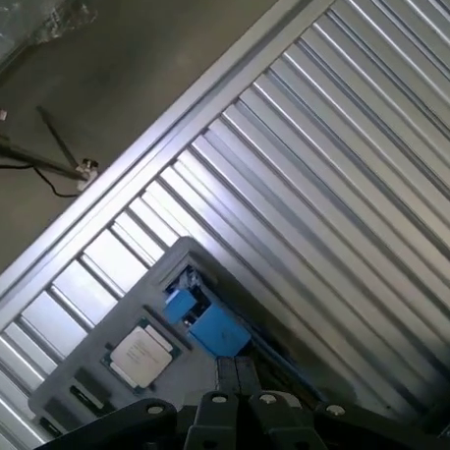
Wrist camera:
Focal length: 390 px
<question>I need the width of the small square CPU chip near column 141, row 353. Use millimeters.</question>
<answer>50</answer>
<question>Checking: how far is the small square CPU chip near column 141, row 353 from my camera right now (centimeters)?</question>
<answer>32.3</answer>
